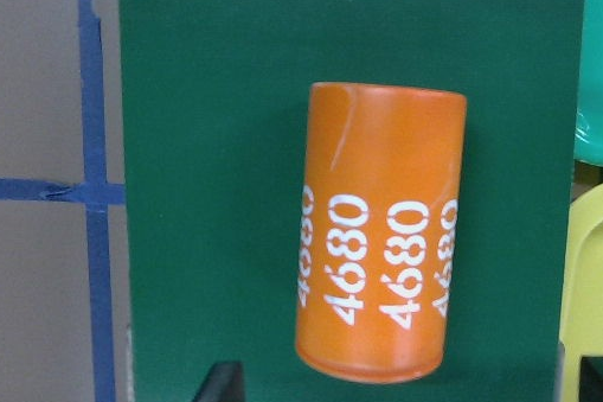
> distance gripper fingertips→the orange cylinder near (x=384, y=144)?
Roughly 69 mm.
